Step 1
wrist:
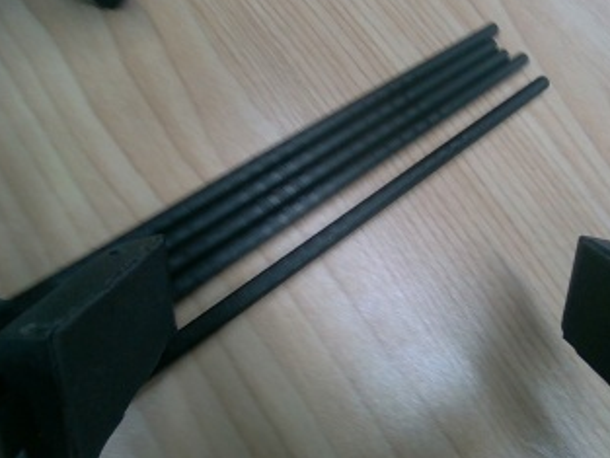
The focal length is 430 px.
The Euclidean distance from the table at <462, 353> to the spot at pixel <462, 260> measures 0.023 m.
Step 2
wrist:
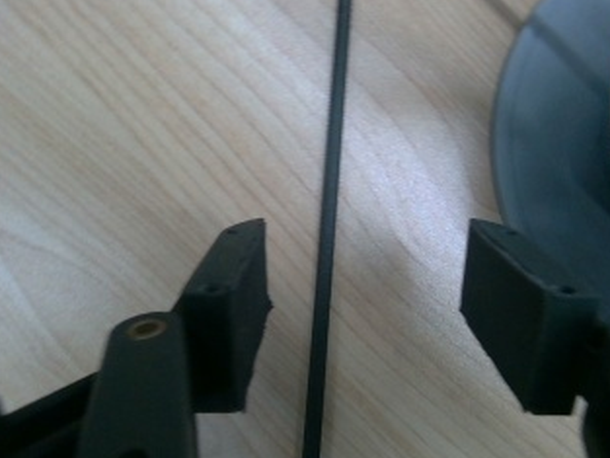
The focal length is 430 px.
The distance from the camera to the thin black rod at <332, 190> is 0.140 m.
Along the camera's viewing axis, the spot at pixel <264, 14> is 0.144 m out.
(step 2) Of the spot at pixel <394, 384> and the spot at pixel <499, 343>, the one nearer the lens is the spot at pixel <499, 343>.
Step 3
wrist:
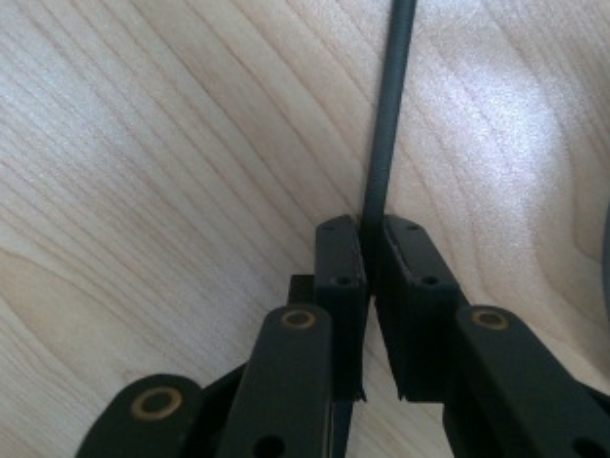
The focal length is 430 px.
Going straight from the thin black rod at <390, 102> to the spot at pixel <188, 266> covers 0.065 m.
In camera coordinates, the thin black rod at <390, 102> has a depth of 0.094 m.
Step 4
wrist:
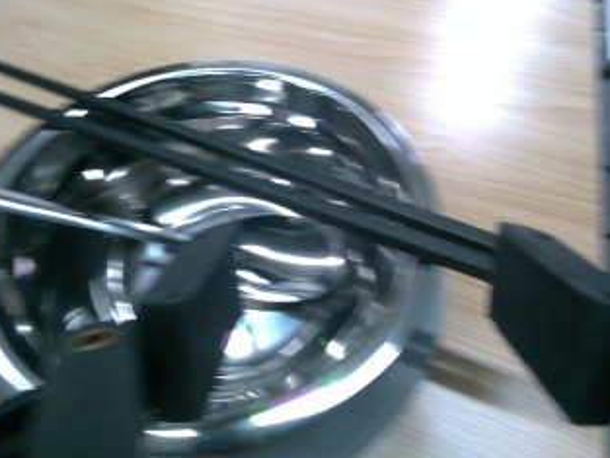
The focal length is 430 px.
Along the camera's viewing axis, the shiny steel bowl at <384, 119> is 0.148 m out.
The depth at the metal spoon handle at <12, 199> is 0.125 m.
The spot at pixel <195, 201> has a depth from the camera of 0.175 m.
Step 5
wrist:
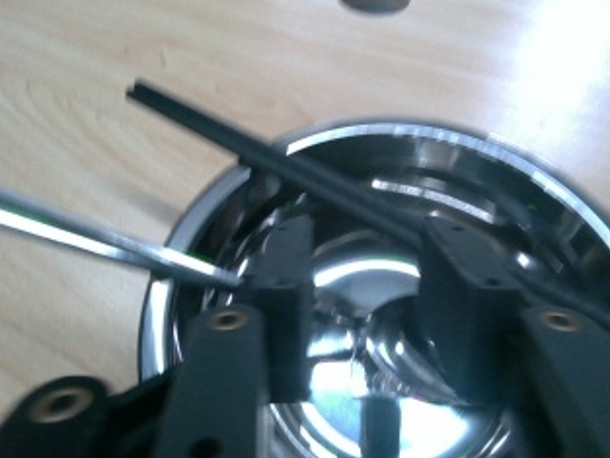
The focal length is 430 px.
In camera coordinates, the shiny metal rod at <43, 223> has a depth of 0.100 m.
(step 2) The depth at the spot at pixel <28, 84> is 0.145 m.
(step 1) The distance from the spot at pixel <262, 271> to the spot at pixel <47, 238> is 0.053 m.
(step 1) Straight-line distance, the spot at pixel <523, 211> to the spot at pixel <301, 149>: 0.062 m.
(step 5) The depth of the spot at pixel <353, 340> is 0.146 m.
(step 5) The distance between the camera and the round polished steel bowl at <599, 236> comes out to 0.118 m.
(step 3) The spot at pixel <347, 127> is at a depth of 0.098 m.
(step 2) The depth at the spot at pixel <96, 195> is 0.143 m.
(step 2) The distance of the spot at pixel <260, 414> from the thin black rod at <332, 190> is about 0.076 m.
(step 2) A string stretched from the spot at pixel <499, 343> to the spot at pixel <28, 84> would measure 0.162 m.
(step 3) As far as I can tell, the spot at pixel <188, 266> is 0.112 m from the camera.
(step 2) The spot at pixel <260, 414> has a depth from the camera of 0.138 m.
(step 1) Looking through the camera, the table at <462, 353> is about 0.098 m away.
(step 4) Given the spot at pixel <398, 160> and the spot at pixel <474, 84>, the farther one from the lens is the spot at pixel <474, 84>.
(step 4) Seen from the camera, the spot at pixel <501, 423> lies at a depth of 0.137 m.
